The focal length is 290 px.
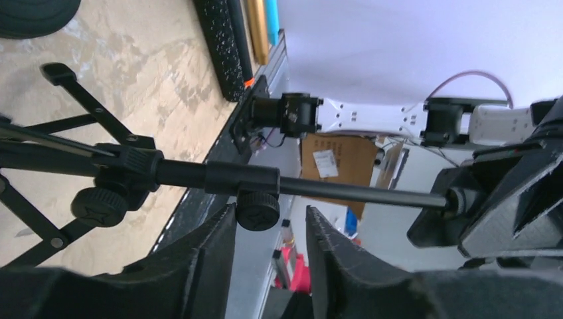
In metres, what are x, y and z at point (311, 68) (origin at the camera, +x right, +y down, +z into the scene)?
(0.073, -0.273, 0.831)

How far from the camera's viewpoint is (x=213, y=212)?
0.487m

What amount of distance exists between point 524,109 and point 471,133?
12.5 centimetres

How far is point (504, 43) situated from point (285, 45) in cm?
53.6

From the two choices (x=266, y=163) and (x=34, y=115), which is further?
(x=266, y=163)

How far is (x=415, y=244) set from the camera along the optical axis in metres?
0.199

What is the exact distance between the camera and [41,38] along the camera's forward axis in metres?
0.214

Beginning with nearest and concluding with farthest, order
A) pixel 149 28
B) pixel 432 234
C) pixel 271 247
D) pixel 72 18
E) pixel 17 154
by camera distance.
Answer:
pixel 17 154
pixel 432 234
pixel 72 18
pixel 149 28
pixel 271 247

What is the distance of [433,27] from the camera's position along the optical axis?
0.676 m

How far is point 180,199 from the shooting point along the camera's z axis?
0.406 m

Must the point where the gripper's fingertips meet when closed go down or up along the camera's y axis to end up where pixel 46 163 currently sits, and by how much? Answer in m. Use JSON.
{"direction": "up", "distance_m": 0.023}

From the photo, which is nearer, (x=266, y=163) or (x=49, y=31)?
(x=49, y=31)

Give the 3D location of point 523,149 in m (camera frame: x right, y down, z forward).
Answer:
(0.161, -0.008, 0.191)

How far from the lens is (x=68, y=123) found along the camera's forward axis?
191 mm

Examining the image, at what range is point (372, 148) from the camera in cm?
99.1

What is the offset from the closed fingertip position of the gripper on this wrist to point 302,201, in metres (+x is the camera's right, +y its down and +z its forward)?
(0.074, 0.136, 1.005)

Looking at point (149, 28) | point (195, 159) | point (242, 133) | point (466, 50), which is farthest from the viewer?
point (466, 50)

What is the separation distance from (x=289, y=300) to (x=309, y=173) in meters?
0.485

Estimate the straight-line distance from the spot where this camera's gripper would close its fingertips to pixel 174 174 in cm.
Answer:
5.4

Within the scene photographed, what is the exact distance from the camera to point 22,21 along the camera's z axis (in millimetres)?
190

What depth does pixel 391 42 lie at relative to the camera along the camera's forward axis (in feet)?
2.376

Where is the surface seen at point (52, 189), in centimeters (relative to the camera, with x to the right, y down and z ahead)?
(-19.2, 2.2, 23.2)

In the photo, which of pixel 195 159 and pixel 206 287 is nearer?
pixel 206 287

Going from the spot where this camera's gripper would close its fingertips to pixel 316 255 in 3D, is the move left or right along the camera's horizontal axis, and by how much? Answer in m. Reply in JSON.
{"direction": "right", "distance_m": 0.018}

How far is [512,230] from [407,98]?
727 millimetres

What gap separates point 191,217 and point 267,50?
0.386 m

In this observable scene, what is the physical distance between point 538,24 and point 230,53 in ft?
2.232
